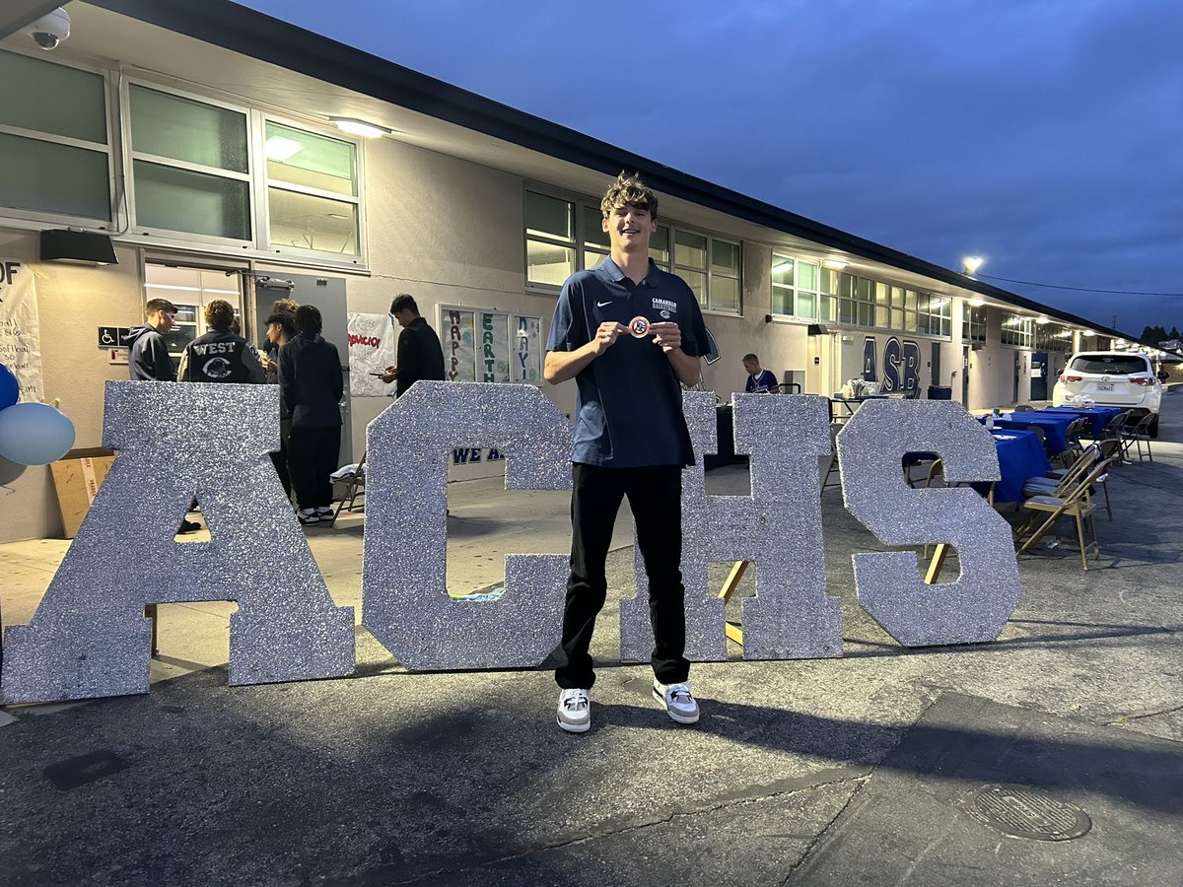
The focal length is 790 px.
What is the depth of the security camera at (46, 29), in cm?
500.4
